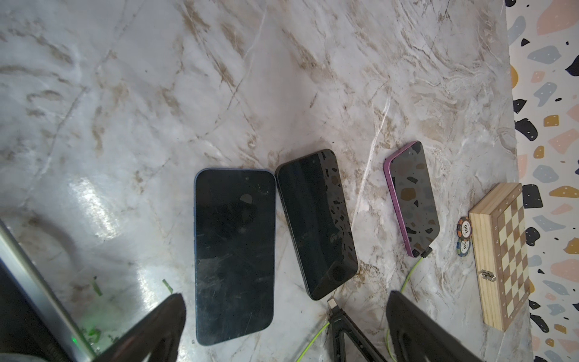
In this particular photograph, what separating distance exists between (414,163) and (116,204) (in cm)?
32.1

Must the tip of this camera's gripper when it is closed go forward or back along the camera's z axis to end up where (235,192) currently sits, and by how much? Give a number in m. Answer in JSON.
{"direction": "forward", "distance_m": 0.081}

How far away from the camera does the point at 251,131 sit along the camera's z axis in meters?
0.187

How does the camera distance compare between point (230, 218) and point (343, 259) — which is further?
point (343, 259)

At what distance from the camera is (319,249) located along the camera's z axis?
218mm

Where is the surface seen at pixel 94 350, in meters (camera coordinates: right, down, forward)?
(-0.141, 0.111, 0.149)

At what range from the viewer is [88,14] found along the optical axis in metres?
0.136

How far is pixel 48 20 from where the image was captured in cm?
12.9

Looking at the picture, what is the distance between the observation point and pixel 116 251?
15.1 centimetres

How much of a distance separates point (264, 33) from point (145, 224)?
18.5 centimetres

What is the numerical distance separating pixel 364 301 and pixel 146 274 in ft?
0.803

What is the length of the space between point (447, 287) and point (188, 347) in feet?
1.304

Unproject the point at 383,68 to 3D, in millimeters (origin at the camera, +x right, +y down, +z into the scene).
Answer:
(120, -139, 250)

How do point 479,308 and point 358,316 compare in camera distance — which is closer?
point 358,316

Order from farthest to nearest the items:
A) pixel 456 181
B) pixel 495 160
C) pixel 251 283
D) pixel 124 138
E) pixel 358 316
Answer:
1. pixel 495 160
2. pixel 456 181
3. pixel 358 316
4. pixel 251 283
5. pixel 124 138

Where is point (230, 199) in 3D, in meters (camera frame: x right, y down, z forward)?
(-0.048, 0.009, 0.174)

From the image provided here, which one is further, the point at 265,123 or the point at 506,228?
the point at 506,228

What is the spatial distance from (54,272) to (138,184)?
0.073 metres

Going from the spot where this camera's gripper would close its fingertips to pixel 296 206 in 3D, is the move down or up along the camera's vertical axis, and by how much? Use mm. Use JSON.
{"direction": "up", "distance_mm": 33}

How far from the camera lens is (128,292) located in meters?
0.155

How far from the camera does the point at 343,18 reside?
0.221 metres

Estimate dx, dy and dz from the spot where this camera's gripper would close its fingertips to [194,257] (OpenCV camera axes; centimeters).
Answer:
(-7.5, 0.2, 7.2)

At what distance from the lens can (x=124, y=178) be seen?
0.150m

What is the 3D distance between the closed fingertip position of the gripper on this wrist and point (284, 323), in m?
0.145

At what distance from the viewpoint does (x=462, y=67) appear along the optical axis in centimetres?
32.0

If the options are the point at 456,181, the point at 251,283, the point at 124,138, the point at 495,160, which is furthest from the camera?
the point at 495,160

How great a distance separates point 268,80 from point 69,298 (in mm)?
220
